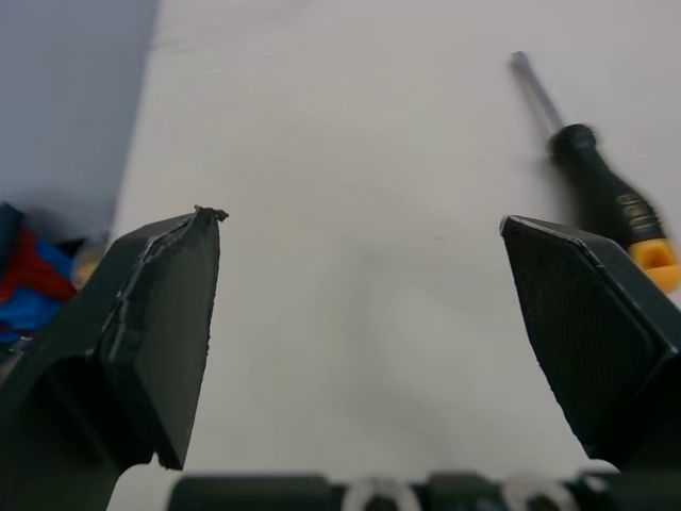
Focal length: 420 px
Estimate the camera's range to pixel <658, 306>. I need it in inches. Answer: Around 2.3 in.
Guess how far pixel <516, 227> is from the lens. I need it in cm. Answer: It's about 9.5 cm away.
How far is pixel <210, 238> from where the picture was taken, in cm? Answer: I'd say 9.3 cm.
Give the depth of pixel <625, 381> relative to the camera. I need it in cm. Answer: Its depth is about 6.0 cm.
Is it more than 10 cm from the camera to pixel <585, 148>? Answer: Yes.
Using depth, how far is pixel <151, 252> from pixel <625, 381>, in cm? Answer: I'd say 7.5 cm.
